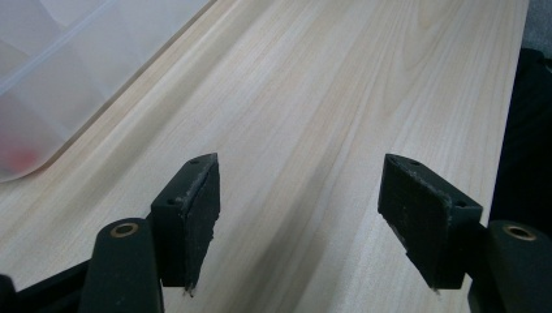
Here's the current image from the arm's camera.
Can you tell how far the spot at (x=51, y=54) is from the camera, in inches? Roughly 3.7 inches from the viewpoint.
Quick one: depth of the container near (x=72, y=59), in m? About 0.103 meters.
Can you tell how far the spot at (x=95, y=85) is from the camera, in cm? About 12.4 centimeters.
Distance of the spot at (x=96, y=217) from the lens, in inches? About 4.9 inches from the camera.
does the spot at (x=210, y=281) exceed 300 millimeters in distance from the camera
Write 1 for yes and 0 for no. 0
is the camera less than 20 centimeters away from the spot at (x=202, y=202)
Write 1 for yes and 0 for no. 1
